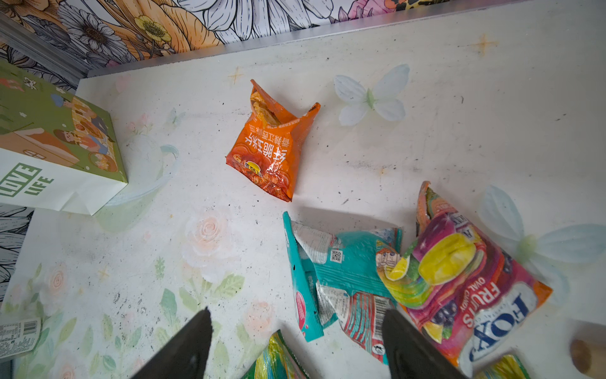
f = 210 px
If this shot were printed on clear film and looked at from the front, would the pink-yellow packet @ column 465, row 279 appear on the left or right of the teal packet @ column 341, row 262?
Right
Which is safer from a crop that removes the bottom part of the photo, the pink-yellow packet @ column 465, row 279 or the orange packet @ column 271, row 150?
The orange packet
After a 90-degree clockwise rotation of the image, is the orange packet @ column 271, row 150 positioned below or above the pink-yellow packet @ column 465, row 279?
Above
